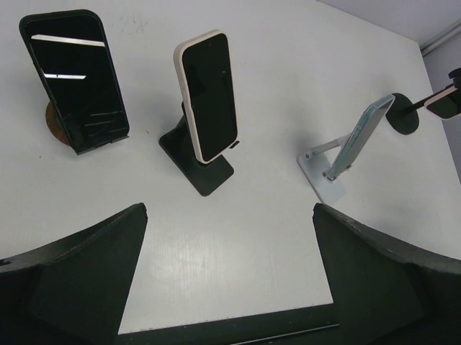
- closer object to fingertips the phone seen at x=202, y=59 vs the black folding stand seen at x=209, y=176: The phone.
